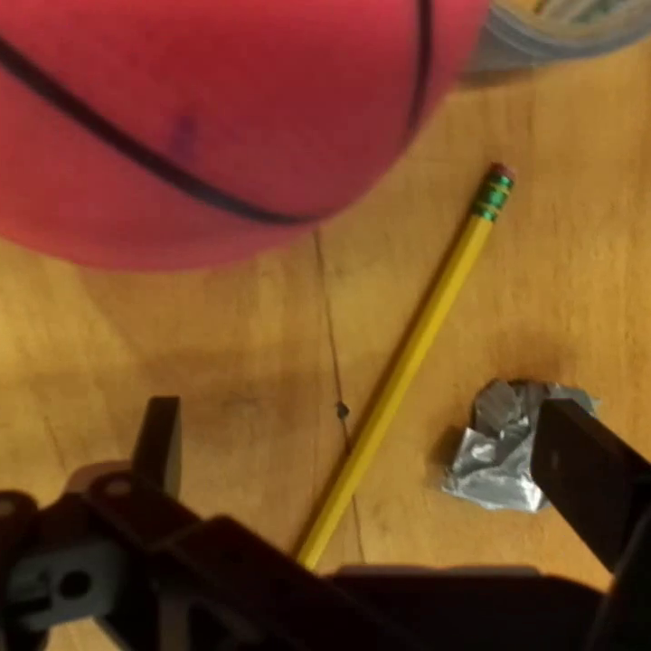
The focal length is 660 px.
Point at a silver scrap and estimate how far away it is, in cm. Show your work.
Position in the image: (487, 477)
Edge pixels: (495, 509), (544, 382)
Span in pixels = sqrt((544 - 495)^2 + (509 - 382)^2) = 136 px
True span: about 4.8 cm
Depth = focal length * true span / span in pixels = 660 * 4.8 / 136 = 23.3 cm
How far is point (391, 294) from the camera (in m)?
0.217
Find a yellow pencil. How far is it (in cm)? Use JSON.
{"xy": [499, 179], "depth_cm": 20.9}
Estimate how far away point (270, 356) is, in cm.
21.1
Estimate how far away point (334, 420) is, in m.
0.225
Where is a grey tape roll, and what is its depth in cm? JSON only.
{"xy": [576, 30], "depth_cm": 15.9}
